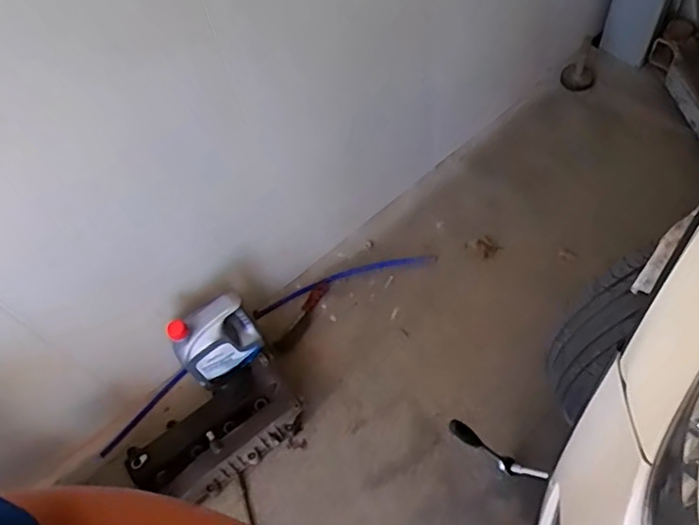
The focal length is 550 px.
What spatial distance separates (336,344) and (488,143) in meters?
0.95

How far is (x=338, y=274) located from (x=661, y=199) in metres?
1.36

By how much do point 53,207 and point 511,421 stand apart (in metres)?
1.12

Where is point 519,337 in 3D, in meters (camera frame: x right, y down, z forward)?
(0.468, 0.207, 1.468)

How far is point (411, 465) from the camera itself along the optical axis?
1374mm

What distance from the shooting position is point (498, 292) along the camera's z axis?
1.58 m

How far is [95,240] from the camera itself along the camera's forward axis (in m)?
1.24

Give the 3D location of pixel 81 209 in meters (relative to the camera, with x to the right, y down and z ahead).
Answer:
(-0.521, -0.104, 1.116)

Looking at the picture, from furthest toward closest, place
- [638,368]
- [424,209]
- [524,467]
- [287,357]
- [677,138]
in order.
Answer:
[677,138] → [424,209] → [287,357] → [524,467] → [638,368]

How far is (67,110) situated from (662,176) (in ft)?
7.11

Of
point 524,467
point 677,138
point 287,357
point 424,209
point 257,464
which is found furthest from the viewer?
point 677,138

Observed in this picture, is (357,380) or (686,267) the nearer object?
(686,267)

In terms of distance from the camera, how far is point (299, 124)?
150.6 cm

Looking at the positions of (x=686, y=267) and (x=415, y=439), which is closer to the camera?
(x=686, y=267)

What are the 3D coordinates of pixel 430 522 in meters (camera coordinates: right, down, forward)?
(0.193, 0.615, 1.279)

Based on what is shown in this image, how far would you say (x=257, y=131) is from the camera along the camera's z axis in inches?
53.39

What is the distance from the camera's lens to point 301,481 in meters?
1.40

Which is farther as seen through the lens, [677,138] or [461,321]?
[677,138]

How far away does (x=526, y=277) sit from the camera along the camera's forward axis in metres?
1.62

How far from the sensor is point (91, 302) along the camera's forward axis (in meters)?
1.41

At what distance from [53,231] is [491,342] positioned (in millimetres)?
1079

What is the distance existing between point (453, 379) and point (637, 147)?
1424mm

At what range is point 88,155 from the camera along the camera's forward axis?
96.5 cm
